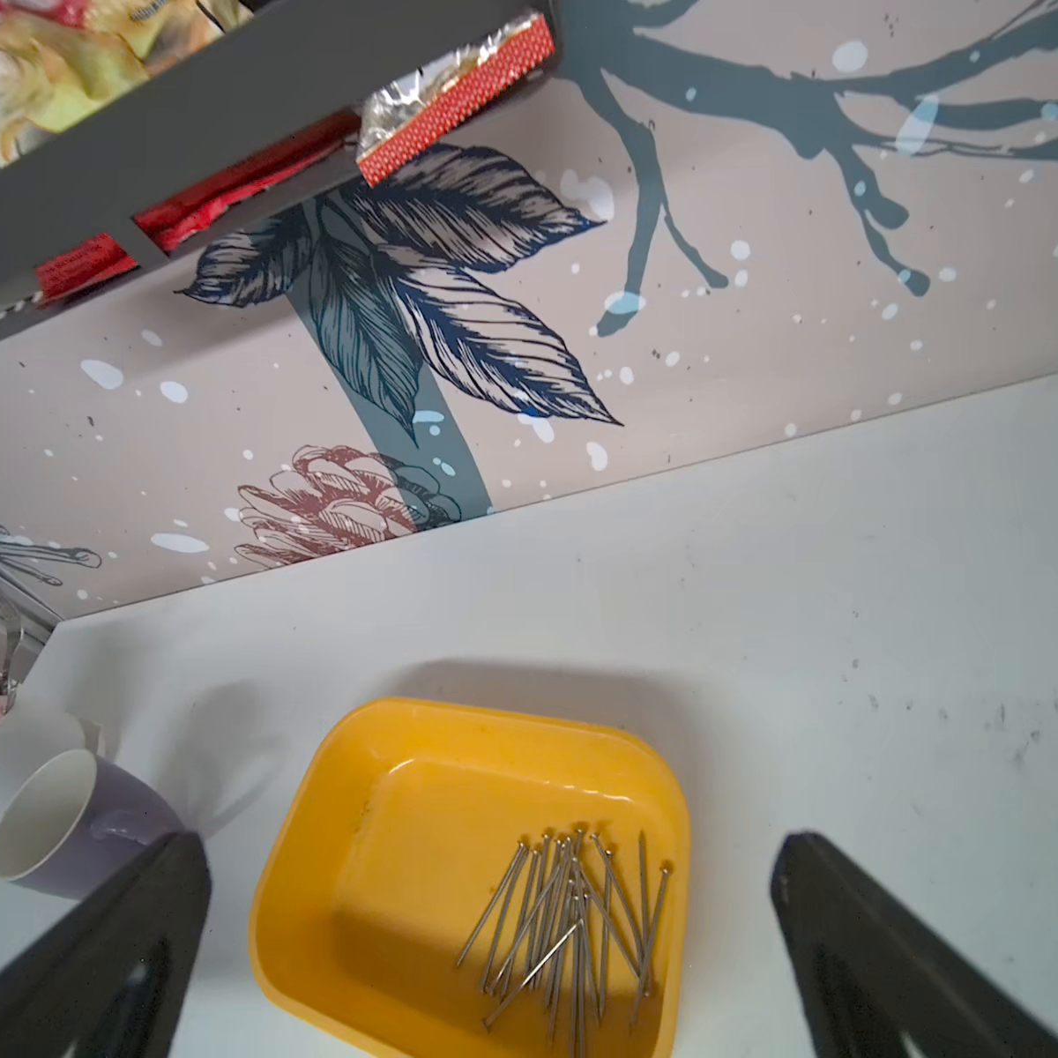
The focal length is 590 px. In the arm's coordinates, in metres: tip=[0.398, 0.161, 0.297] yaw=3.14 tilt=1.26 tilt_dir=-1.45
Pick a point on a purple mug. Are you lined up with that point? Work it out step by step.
Purple mug: at (84, 817)
Where the gripper would land if lowered straight down: (696, 1056)
Offset right in the image ~ -0.352 m
Offset up in the image ~ 0.109 m
Image right, in the arm's axes = (cos(yaw), sin(yaw)) = (cos(3.14), sin(3.14)) = (-1.000, 0.002)
Image up, in the arm's axes = (-sin(yaw), cos(yaw)) = (-0.002, -1.000)
Move = offset right * image right + offset up * image up = -0.352 * (-1.000, 0.002) + 0.109 * (-0.002, -1.000) = (0.352, -0.110) m
New position = tip + move = (0.398, 0.161) + (0.352, -0.110) = (0.750, 0.051) m
Length of the move = sqrt(0.352**2 + (-0.110)**2) = 0.369 m
Lined up (within 0.02 m)? 0.369 >= 0.02, so no
